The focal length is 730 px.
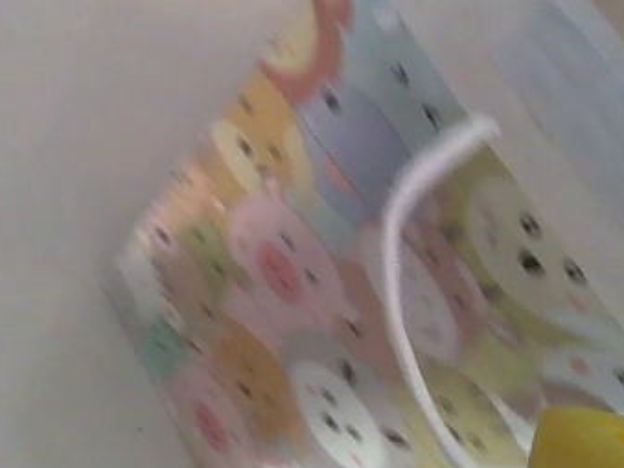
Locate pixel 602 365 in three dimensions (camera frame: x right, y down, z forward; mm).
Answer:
(78, 35, 208)

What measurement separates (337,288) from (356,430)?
6.1 cm

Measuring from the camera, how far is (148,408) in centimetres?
40.1

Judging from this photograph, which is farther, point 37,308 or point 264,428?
point 37,308

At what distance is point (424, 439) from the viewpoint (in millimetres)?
269

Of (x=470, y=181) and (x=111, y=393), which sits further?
(x=111, y=393)

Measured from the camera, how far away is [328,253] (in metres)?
0.266

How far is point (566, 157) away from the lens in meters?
0.298

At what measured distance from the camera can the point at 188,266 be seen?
34.0cm

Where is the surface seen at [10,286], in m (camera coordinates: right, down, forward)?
(-0.165, 0.029, 0.385)

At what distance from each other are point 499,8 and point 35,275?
0.277 metres

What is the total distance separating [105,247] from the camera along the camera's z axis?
42.7cm

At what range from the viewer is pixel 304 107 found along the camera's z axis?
9.81 inches

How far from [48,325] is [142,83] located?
0.190m

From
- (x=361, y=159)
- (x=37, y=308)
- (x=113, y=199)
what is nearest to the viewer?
(x=361, y=159)

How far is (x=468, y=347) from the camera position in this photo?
23.9 centimetres

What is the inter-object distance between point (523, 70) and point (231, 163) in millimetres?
125

